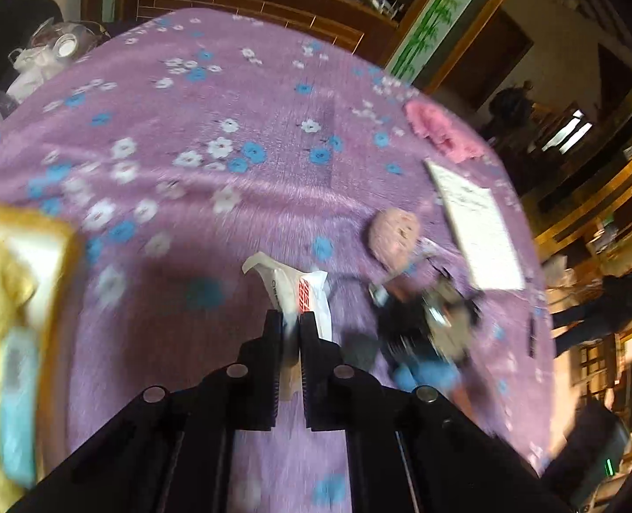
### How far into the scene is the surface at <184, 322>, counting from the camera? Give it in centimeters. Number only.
14.5

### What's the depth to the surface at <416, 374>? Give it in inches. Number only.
6.9

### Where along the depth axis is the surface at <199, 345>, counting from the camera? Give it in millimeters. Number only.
144

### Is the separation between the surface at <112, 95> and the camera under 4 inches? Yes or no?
no

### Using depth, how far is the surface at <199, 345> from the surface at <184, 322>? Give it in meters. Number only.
0.017

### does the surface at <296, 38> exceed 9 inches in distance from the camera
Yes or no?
yes

